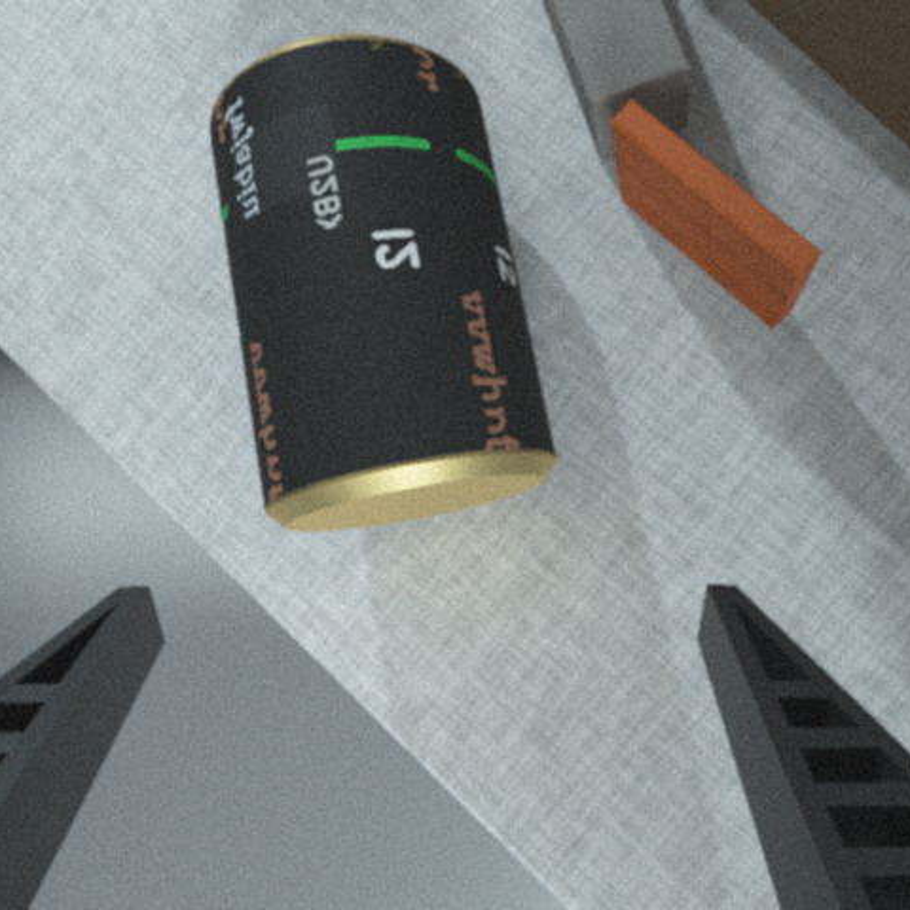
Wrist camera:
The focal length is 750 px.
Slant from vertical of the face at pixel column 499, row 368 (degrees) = 32
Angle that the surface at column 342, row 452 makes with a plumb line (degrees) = 85
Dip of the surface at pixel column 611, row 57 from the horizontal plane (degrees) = 0
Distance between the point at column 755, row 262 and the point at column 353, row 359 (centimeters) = 10
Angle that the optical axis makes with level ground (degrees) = 73
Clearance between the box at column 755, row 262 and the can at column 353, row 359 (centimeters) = 3
